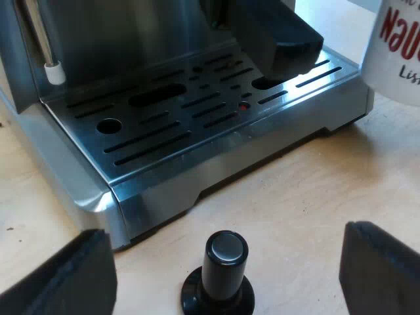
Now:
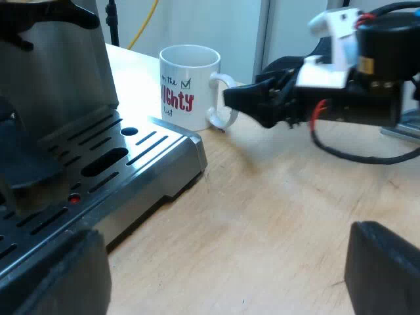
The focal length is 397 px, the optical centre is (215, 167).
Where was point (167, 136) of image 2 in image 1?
[340, 68]
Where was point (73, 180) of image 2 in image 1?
[244, 89]
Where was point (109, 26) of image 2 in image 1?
out of view
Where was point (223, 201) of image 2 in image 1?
[381, 150]
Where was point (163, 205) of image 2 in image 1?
[317, 138]
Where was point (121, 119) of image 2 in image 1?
hidden
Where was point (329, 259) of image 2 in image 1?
out of view
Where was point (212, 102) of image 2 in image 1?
hidden
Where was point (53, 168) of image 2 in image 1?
[312, 37]
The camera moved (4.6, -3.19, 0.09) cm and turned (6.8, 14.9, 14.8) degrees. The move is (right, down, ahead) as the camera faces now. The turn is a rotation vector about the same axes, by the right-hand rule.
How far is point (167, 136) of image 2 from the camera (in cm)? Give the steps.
Match in image 1: (340, 68)
Lens distortion: small
Without the rotation = (340, 68) rotated by (-6.8, -14.9, -14.8) degrees = (211, 105)
Shift in x = 211 - 167 = 44 px
Pixels from centre = 211 - 215 = -4 px
Depth = (focal length · move right - pixels from centre · move ahead) / shift = (397 · 4.6 - (-4) · 0.09) / 44 = (1826.2 - (-0.36)) / 44 = 1826.56 / 44 = 41.5 cm
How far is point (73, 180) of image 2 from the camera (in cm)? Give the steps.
Match in image 1: (244, 89)
Lens distortion: small
Without the rotation = (244, 89) rotated by (-6.8, -14.9, -14.8) degrees = (126, 144)
Shift in x = 126 - 73 = 53 px
Pixels from centre = 126 - 215 = -89 px
Depth = (focal length · move right - pixels from centre · move ahead) / shift = (397 · 4.6 - (-89) · 0.09) / 53 = (1826.2 - (-8.01)) / 53 = 1834.21 / 53 = 34.6 cm
